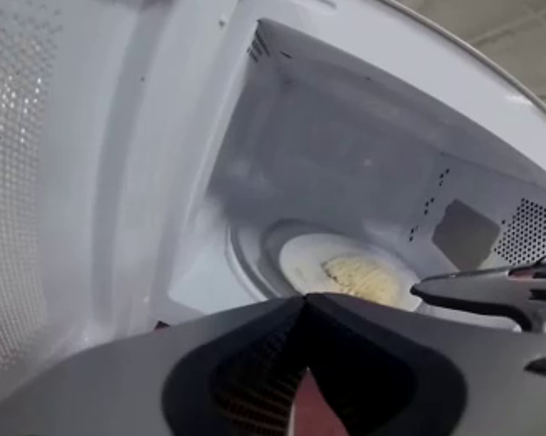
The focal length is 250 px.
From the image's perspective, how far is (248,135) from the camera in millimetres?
319

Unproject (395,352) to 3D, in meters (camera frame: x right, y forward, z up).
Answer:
(0.033, 0.064, -0.039)

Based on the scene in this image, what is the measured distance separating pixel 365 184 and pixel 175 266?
31.3 centimetres

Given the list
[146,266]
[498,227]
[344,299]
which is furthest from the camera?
[498,227]

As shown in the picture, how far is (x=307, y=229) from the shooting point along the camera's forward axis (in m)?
0.32

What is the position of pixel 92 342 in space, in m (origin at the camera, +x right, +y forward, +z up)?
(-0.086, 0.105, -0.062)

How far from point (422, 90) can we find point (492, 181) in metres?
0.23

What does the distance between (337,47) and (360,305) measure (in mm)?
114

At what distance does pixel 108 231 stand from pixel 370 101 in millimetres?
330

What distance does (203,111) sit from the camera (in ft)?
0.36

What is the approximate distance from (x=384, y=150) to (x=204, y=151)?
0.31 m

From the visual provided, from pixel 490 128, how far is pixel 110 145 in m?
0.18

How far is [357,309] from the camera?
9.0cm

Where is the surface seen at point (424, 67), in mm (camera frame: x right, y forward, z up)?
(74, 95, 72)

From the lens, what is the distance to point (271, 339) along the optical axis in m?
0.09

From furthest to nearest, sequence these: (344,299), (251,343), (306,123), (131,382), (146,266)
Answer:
(306,123)
(146,266)
(344,299)
(251,343)
(131,382)

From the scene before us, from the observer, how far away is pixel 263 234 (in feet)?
0.88

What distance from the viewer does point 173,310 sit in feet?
0.53

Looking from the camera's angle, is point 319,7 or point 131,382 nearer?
point 131,382

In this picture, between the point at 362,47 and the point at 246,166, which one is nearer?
the point at 362,47

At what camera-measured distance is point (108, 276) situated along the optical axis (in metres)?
0.10

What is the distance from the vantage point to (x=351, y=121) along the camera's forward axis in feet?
1.11

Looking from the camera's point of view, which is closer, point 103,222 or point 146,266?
point 103,222
